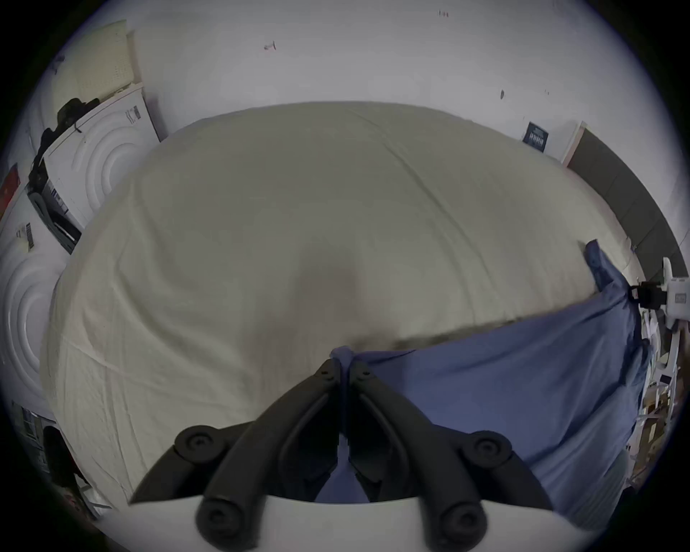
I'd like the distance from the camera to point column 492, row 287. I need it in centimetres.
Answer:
About 16.3 cm.
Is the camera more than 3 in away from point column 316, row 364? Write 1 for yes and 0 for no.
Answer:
1
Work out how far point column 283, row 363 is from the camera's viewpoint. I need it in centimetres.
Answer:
About 13.1 cm.
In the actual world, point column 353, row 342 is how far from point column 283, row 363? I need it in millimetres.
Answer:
About 52 mm.
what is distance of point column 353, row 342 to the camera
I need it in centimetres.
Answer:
About 14.0 cm.
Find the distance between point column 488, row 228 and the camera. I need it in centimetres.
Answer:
About 20.4 cm.
